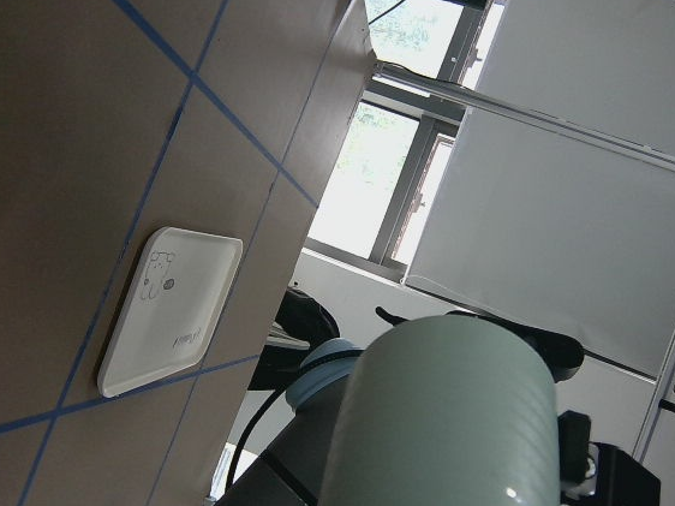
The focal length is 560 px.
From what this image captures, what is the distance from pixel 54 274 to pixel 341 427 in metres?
0.434

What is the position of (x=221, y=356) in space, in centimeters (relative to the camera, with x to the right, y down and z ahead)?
(-22.6, 20.2, 109.5)

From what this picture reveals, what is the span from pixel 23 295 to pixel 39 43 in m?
0.216

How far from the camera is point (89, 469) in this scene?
2.433ft

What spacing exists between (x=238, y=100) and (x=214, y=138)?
66mm

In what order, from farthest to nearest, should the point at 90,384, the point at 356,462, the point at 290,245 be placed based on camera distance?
1. the point at 290,245
2. the point at 90,384
3. the point at 356,462

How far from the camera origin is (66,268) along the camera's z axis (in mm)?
541

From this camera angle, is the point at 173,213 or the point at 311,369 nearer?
the point at 311,369

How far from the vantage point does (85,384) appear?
653mm

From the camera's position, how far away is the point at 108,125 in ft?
1.713

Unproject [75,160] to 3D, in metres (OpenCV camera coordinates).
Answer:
(-0.230, -0.081, 0.496)

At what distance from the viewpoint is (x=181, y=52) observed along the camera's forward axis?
0.588 m

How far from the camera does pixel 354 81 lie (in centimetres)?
127.5

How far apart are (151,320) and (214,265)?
16.4 centimetres

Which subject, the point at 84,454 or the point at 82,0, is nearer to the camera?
the point at 82,0

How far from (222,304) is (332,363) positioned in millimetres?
567

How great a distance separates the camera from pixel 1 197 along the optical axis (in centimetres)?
43.5

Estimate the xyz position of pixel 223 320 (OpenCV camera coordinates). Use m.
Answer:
(-0.209, 0.124, 1.032)

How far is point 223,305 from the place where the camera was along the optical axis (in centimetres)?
100.2

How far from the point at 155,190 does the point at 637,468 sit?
0.554 meters

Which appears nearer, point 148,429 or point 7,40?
point 7,40

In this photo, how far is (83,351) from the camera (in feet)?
2.048

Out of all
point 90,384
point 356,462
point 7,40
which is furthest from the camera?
point 90,384
